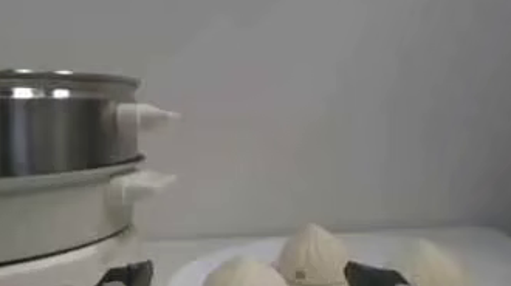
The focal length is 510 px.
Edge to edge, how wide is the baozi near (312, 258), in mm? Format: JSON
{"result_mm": 76}
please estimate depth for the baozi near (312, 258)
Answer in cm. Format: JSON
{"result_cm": 55.6}
